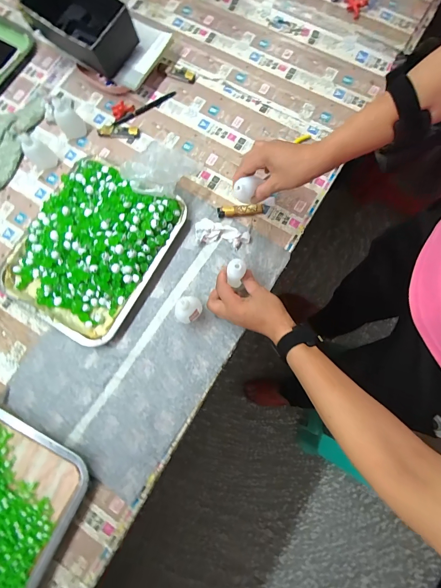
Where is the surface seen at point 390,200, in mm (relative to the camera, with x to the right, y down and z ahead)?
(666, -369, 1176)

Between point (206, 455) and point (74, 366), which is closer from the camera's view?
point (74, 366)

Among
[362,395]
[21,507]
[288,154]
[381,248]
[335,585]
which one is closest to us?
[362,395]

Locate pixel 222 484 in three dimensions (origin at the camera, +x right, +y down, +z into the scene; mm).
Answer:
(8, 672, 1088)

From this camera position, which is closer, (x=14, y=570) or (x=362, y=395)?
(x=362, y=395)

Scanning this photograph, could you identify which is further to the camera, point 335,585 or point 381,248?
point 335,585

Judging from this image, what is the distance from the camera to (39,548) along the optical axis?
44.8 cm

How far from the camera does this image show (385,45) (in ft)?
1.862

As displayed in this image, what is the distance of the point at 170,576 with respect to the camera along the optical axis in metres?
1.075

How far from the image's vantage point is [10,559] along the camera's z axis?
1.448 feet

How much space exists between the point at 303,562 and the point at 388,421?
1.080 m

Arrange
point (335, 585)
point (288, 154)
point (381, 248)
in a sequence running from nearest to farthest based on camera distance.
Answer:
point (288, 154) < point (381, 248) < point (335, 585)

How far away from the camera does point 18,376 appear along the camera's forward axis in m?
0.503

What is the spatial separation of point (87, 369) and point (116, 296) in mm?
130

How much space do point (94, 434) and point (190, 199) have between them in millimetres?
429

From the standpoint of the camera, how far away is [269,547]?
1062 millimetres

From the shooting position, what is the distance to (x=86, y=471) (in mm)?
460

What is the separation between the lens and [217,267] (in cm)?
52.4

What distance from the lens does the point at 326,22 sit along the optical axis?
57.9 cm

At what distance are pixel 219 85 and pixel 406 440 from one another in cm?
66.1

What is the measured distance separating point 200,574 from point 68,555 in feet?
2.871

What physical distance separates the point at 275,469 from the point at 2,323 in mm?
1000

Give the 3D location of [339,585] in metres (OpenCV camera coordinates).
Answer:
(0.397, 0.970, 1.041)
